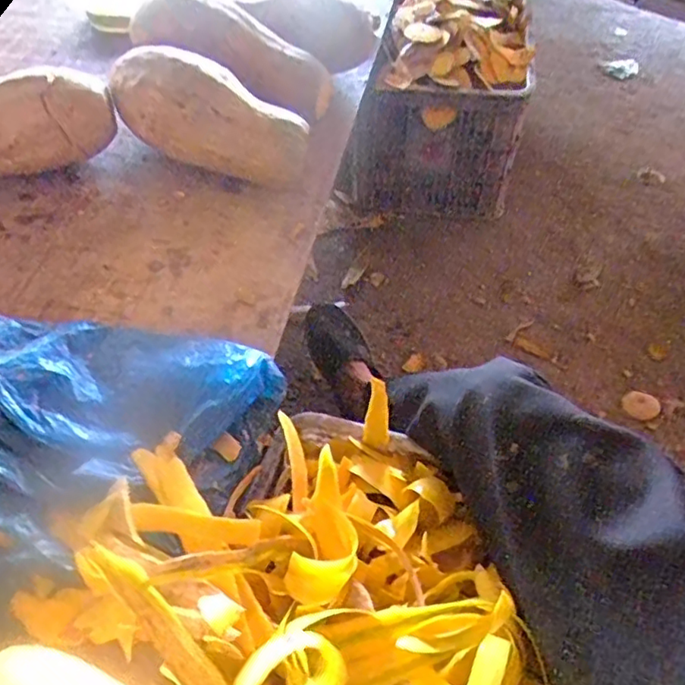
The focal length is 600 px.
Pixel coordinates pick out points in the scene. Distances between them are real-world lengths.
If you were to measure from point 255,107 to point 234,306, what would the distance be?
0.27m

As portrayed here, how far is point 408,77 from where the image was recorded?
1131 mm

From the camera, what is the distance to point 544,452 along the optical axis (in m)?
0.49

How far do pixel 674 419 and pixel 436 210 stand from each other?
2.022 ft

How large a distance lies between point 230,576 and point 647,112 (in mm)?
2058

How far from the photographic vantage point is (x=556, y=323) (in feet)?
3.74

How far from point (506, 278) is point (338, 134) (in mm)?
450

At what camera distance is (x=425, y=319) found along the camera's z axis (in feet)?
3.92

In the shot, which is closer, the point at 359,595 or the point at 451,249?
the point at 359,595

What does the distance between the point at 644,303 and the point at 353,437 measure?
2.656 feet

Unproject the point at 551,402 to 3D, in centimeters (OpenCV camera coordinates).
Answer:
(17.8, 5.1, 51.6)

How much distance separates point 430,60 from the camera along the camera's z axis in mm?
1134

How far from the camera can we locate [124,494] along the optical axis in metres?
0.52

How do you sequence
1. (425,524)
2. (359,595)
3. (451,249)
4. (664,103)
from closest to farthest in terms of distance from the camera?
(359,595) → (425,524) → (451,249) → (664,103)

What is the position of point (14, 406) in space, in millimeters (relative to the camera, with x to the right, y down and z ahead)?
(-302, 59, 557)

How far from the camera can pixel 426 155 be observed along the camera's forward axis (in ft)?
3.98

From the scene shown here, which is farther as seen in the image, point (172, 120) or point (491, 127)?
point (491, 127)

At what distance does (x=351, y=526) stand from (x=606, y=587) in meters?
0.21

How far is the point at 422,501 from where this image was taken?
580 millimetres

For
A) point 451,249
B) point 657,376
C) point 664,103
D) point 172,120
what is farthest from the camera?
point 664,103

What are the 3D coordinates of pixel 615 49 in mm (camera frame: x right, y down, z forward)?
(980, -1051, 2163)

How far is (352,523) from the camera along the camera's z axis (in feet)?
1.83
